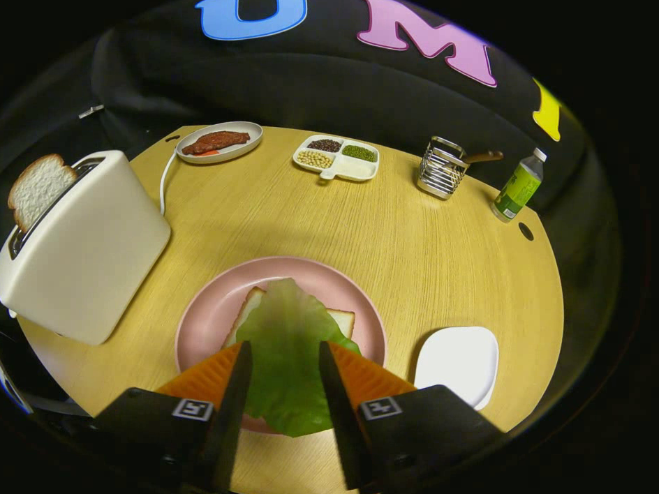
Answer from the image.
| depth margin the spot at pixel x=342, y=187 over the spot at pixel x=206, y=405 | 0.318 m. |
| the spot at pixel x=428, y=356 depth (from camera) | 0.207 m. |
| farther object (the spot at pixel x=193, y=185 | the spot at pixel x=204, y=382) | The spot at pixel x=193, y=185. |
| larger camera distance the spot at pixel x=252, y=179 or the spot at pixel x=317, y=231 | The spot at pixel x=252, y=179. |
